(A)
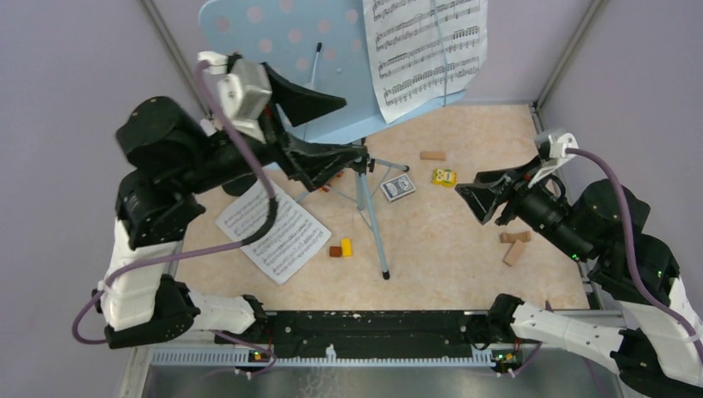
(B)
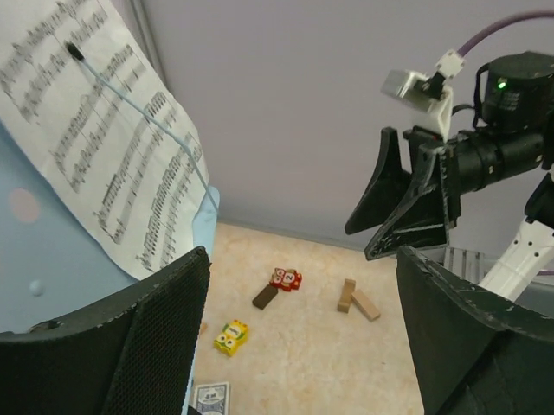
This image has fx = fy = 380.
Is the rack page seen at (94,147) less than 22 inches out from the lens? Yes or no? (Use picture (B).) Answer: Yes
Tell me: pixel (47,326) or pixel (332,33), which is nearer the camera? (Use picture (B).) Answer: Pixel (47,326)
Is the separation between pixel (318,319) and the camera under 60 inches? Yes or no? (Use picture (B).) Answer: Yes
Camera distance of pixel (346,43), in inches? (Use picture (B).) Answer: 28.3 inches
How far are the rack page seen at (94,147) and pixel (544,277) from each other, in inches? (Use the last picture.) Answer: 37.0 inches
